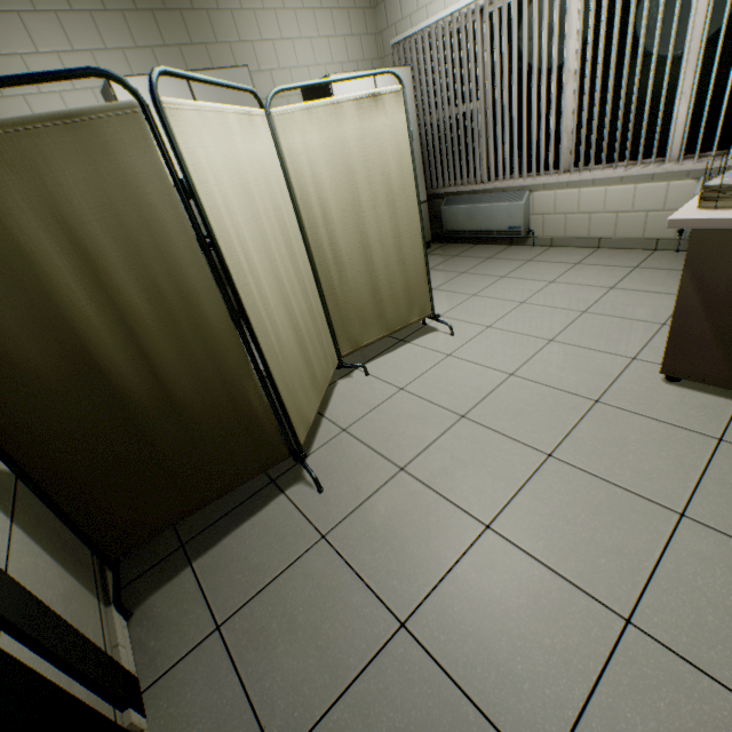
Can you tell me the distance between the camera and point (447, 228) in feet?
16.6

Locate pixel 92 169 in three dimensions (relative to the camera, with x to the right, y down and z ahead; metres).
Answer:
(-0.85, -0.61, 1.14)

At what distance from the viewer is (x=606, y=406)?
193 centimetres

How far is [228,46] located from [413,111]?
2.12 metres

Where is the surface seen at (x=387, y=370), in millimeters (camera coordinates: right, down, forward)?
(157, 30, 2713)

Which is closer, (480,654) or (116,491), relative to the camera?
(480,654)

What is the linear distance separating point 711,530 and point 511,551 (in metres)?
0.70

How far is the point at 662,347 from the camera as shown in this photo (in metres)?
2.25

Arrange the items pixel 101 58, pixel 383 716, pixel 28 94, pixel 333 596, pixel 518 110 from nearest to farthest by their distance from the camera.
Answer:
pixel 383 716, pixel 333 596, pixel 28 94, pixel 101 58, pixel 518 110

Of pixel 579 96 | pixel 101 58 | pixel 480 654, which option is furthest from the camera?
pixel 579 96

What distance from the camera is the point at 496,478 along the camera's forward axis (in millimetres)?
1693

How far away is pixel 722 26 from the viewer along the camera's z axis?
8.32 ft

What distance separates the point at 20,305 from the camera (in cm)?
115

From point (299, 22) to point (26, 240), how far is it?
177 inches

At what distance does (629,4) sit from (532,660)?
4638 millimetres

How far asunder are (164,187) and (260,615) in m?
1.59

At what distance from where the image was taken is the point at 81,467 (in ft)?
4.51

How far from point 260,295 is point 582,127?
3620 millimetres

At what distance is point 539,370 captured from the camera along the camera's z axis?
2.32 metres

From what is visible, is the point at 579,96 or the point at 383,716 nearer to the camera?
the point at 383,716

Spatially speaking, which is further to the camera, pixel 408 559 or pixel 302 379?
pixel 302 379

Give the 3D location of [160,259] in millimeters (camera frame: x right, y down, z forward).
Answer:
(-735, -383, 1311)

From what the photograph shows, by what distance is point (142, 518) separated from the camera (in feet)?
5.16
